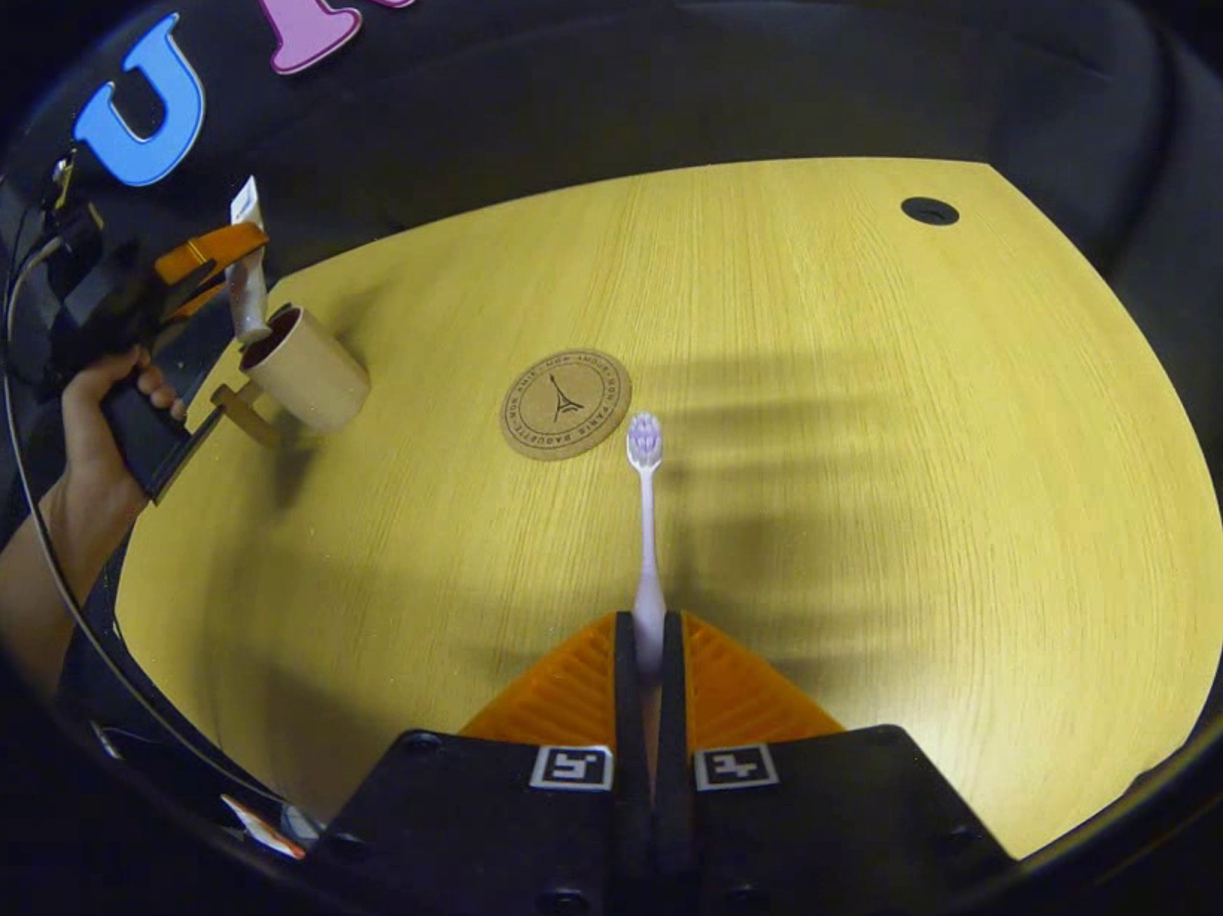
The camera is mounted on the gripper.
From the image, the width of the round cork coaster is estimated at 0.094 metres.
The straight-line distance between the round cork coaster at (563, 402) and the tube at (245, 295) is 0.274 metres.
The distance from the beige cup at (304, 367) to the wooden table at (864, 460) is 0.396 metres.
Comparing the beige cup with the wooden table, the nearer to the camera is the wooden table.
